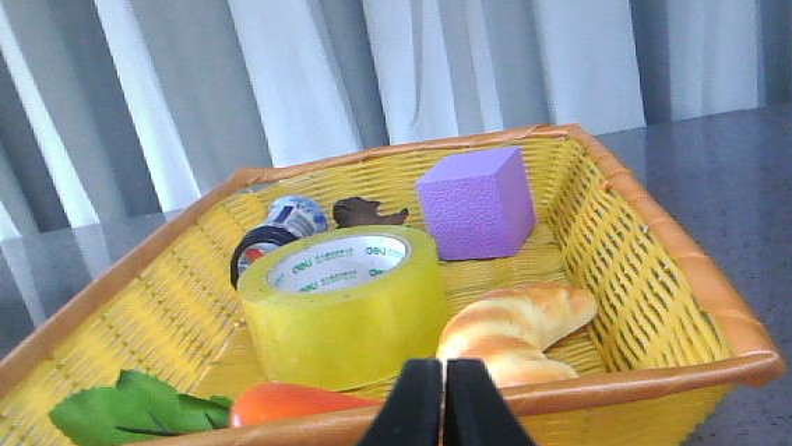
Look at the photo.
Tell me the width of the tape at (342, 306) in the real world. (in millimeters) 105
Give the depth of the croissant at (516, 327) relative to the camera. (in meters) 0.306
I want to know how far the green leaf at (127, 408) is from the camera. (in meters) 0.266
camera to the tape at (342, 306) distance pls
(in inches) 13.2
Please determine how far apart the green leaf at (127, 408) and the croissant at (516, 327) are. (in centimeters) 16.1
